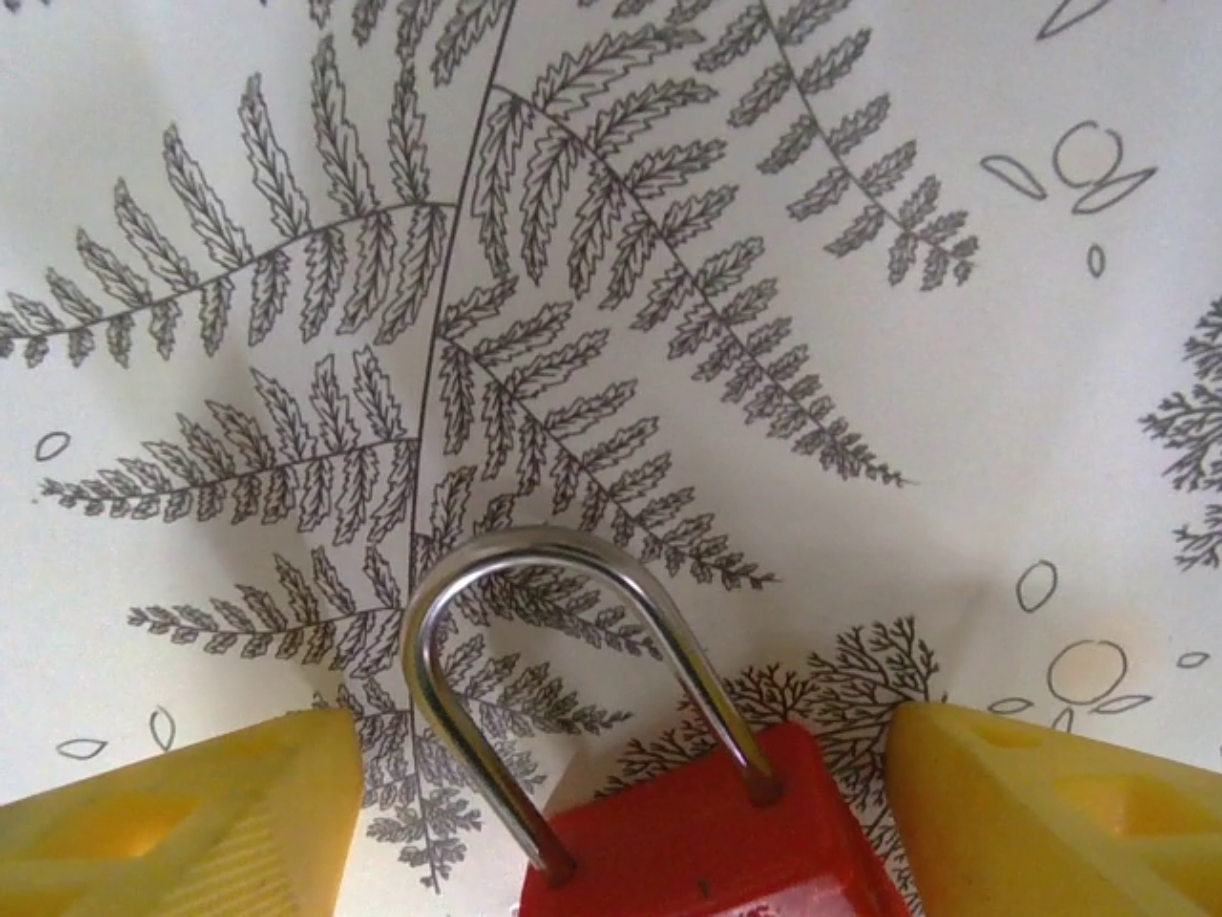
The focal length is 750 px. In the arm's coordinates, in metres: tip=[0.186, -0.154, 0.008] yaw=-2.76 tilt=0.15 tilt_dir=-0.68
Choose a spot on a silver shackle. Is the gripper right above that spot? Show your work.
Silver shackle: at (506, 549)
Where the gripper would land: (626, 742)
Error right in the picture: about -0.013 m
Error up in the picture: about 0.028 m
Picture right, in the arm's axes = (cos(yaw), sin(yaw)) = (cos(-2.76), sin(-2.76)) = (-0.928, -0.372)
Picture up, in the arm's axes = (-sin(yaw), cos(yaw)) = (0.372, -0.928)
Move = error right * picture right + error up * picture up = -0.013 * (-0.928, -0.372) + 0.028 * (0.372, -0.928) = (0.022, -0.021) m
Target = tip + move = (0.186, -0.154) + (0.022, -0.021) = (0.208, -0.175) m
Distance to move = sqrt(0.022^2 + (-0.021)^2) = 0.030 m
Lined up (within 0.02 m)? 0.030 >= 0.02, so no
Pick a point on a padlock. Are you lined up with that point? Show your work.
Padlock: at (749, 831)
Where the gripper would land: (626, 742)
Error right in the picture: about 0.014 m
Error up in the picture: about -0.002 m
Picture right, in the arm's axes = (cos(yaw), sin(yaw)) = (cos(-2.76), sin(-2.76)) = (-0.928, -0.372)
Picture up, in the arm's axes = (-sin(yaw), cos(yaw)) = (0.372, -0.928)
Move = error right * picture right + error up * picture up = 0.014 * (-0.928, -0.372) + (-0.002) * (0.372, -0.928) = (-0.014, -0.003) m
Target = tip + move = (0.186, -0.154) + (-0.014, -0.003) = (0.172, -0.157) m
Distance to move = sqrt((-0.014)^2 + (-0.003)^2) = 0.014 m
Lined up (within 0.02 m)? 0.014 < 0.02, so yes
